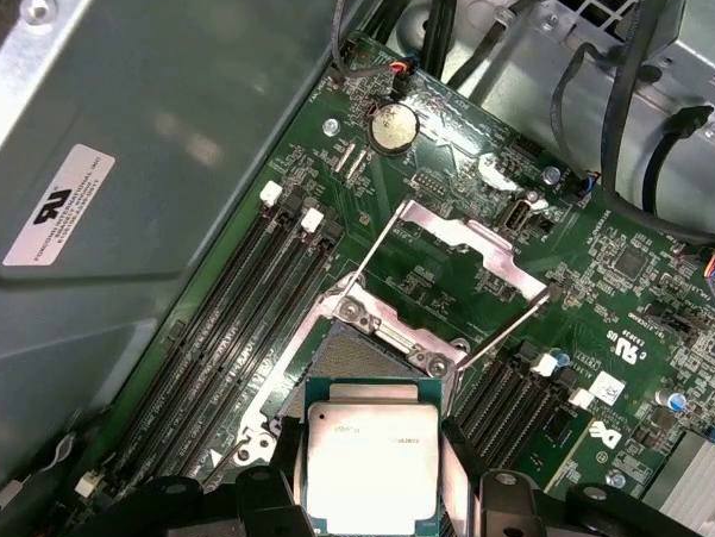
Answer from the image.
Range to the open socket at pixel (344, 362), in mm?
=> 212
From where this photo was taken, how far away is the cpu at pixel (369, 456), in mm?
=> 147
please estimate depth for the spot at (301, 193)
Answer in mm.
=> 216
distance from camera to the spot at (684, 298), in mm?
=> 218
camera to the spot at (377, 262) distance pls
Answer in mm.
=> 216
